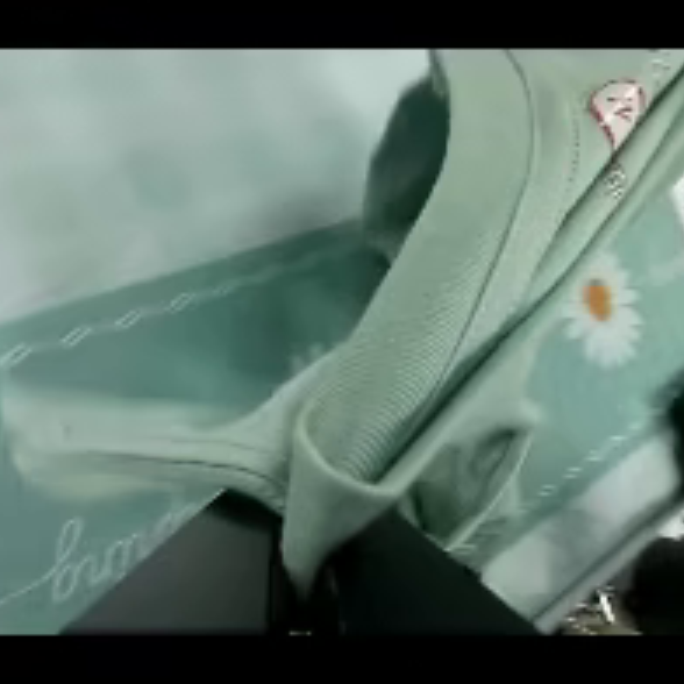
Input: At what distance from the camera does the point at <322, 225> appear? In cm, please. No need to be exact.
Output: ~56 cm
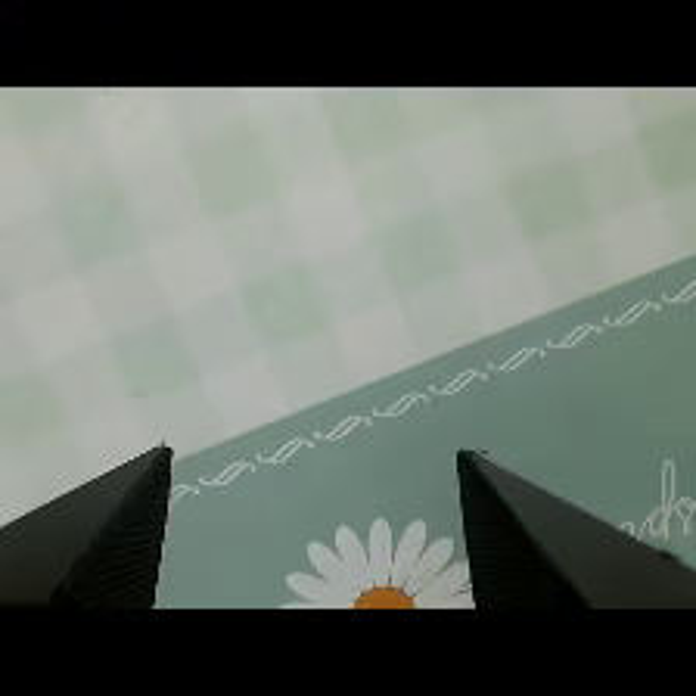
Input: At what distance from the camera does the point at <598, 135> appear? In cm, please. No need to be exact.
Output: ~41 cm
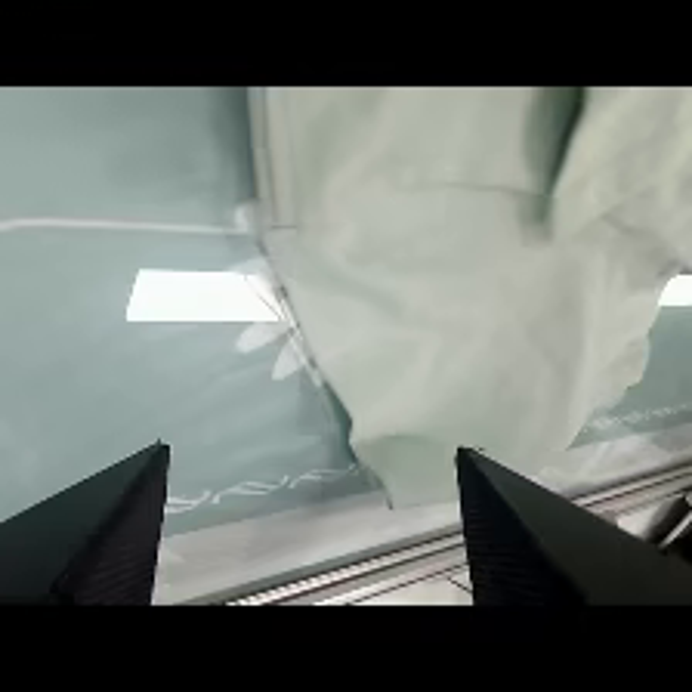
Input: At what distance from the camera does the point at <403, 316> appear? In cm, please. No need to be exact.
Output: ~28 cm
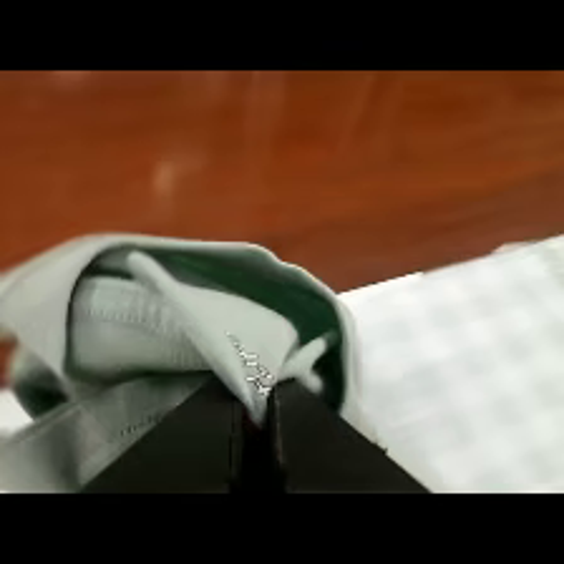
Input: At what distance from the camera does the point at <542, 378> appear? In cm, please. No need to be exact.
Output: ~84 cm
